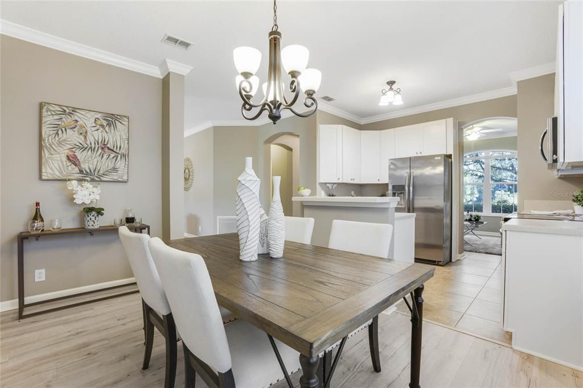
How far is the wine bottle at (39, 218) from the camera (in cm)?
252.0
